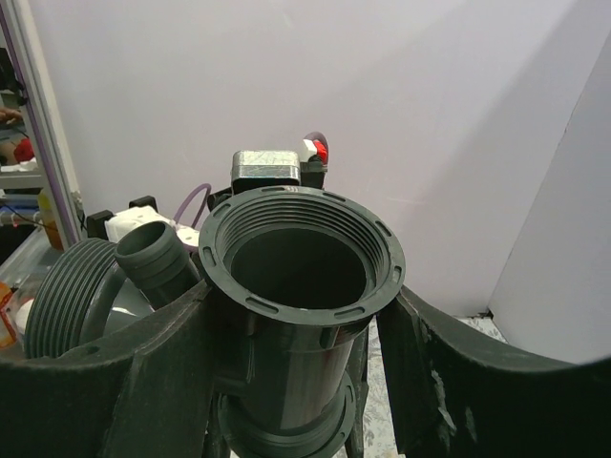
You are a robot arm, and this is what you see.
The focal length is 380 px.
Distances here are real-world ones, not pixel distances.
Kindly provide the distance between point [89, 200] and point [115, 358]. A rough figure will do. 842 millimetres
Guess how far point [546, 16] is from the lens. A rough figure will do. 692 millimetres
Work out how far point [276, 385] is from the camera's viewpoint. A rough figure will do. 135 millimetres
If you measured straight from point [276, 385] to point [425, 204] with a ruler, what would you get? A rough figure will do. 808 millimetres
